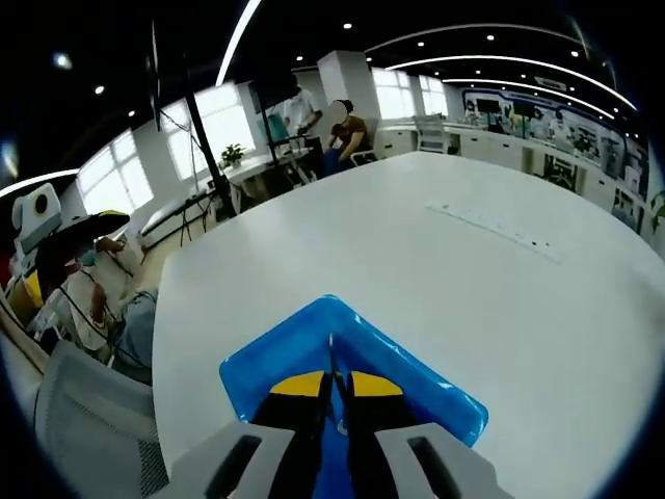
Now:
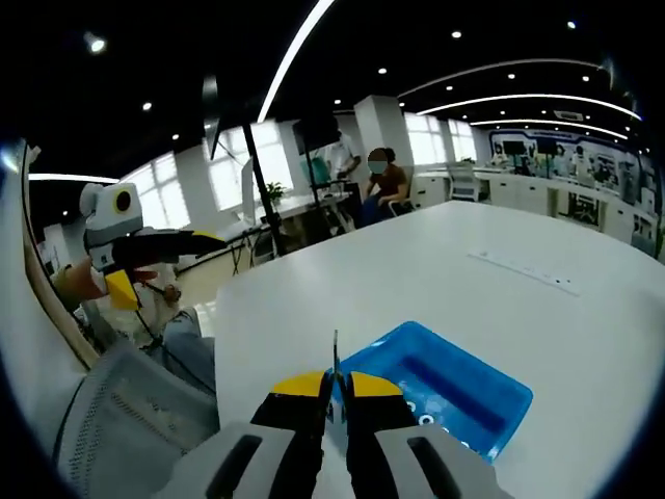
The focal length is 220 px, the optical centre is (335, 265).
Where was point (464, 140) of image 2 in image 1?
[436, 96]
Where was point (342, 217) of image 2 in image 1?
[303, 174]
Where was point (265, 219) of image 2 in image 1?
[212, 184]
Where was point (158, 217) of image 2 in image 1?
[121, 198]
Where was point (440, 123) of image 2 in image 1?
[410, 78]
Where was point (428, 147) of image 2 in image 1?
[397, 101]
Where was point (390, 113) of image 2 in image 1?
[356, 68]
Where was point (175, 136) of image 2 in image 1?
[131, 113]
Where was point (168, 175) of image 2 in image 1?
[128, 153]
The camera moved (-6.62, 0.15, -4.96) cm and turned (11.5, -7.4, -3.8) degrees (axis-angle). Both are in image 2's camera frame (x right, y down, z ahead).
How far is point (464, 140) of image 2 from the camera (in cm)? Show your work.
Same point in image 1: (436, 96)
Lens distortion: too large to triangulate
Depth ≈ 487.1 cm
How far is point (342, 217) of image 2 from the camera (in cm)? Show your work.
Same point in image 1: (303, 174)
Lens distortion: small
With the camera's turn undone = (303, 174) rotated by (-11.5, 7.4, 3.8) degrees = (337, 222)
Disparity in x = 337 − 342 = -5 px, too small to triangulate
Depth ≈ 227.9 cm
